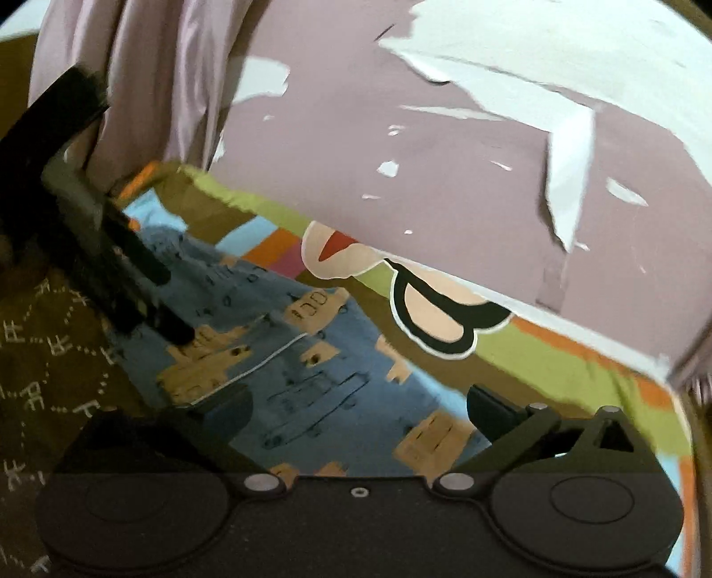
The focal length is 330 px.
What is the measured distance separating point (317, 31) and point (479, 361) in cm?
50.9

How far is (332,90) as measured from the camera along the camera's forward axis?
0.417 meters

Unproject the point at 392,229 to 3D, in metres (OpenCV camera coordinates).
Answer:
(0.047, -0.114, 0.491)

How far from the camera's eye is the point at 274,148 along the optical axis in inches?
19.61

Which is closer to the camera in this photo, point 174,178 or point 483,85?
point 483,85

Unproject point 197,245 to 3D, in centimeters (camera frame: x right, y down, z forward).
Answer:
(-19.6, -7.2, 36.2)

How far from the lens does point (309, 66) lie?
1.336ft

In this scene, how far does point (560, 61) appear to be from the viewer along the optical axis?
0.280m

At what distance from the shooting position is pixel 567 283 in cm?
41.9

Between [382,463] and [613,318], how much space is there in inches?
16.95

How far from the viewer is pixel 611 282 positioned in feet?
1.268

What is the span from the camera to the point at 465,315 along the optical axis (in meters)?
0.384

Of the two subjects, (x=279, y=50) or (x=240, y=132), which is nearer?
(x=279, y=50)

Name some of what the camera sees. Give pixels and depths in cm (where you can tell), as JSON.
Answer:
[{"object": "mauve wall", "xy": [445, 178], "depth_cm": 42.5}, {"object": "brown patterned cloth", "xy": [45, 356]}, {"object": "pants", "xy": [312, 378], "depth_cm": 26.2}]

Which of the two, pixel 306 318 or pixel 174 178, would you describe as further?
pixel 174 178

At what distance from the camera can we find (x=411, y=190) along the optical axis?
0.452m

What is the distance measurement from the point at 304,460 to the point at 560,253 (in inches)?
16.31

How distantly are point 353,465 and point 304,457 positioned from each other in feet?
0.109
